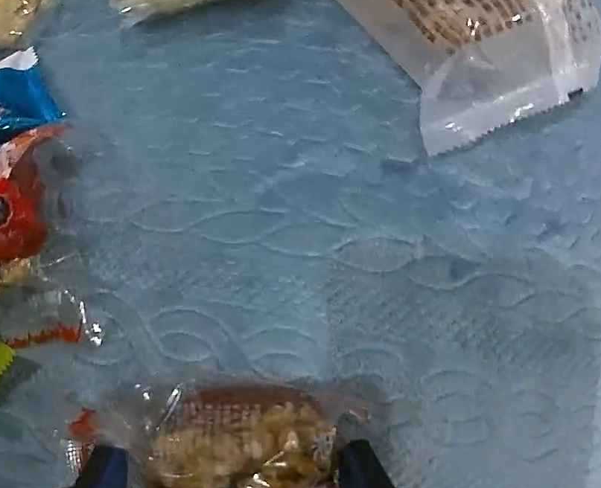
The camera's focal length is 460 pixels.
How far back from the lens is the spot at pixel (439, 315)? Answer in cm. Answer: 13.4cm.
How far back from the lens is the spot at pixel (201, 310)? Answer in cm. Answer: 13.1cm.
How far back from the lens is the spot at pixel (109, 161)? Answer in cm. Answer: 14.1cm.
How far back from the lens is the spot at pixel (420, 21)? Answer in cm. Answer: 14.6cm.
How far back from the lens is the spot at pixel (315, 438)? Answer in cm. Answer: 10.6cm.
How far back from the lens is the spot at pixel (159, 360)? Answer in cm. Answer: 12.7cm.
